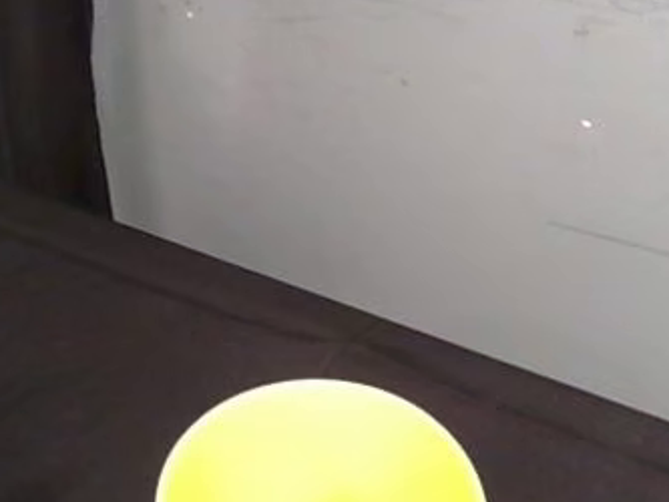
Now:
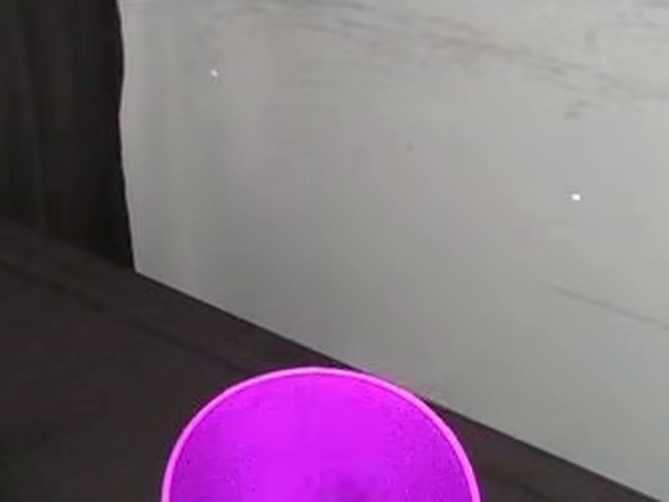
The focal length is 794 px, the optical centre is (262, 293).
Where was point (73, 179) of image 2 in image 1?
[42, 134]
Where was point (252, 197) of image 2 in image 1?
[235, 147]
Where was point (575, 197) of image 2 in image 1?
[585, 124]
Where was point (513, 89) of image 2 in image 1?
[516, 9]
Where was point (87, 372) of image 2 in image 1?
[66, 327]
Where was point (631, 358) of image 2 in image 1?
[648, 296]
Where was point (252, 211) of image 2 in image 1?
[235, 163]
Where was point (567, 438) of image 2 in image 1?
[579, 386]
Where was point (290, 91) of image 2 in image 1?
[272, 28]
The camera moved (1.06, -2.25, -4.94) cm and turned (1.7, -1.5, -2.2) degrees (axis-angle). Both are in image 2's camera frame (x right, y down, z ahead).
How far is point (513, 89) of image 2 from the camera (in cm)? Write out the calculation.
Match in image 1: (516, 9)
Lens distortion: small
With the camera's turn undone = (516, 9) rotated by (-1.7, 1.5, 2.2) degrees = (547, 43)
Shift in y = 43 - 89 = -46 px
Pixels from centre = 43 - 293 = -250 px
Depth = (focal length × move down - pixels from centre × move ahead) / shift = (794 × (-2.25) - (-250) × (-4.94)) / (-46) = (-1786.5 - 1235) / (-46) = -3021.5 / (-46) = 65.7 cm
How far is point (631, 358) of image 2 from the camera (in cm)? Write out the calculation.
Match in image 1: (648, 296)
Lens distortion: small
With the camera's turn undone = (648, 296) rotated by (-1.7, 1.5, 2.2) degrees = (674, 335)
Shift in x = 674 - 631 = 43 px
Pixels from centre = 674 - 262 = 412 px
Depth = (focal length × move right - pixels from centre × move ahead) / shift = (794 × 1.06 - 412 × (-4.94)) / 43 = (841.64 - (-2035.28)) / 43 = 2876.92 / 43 = 66.9 cm
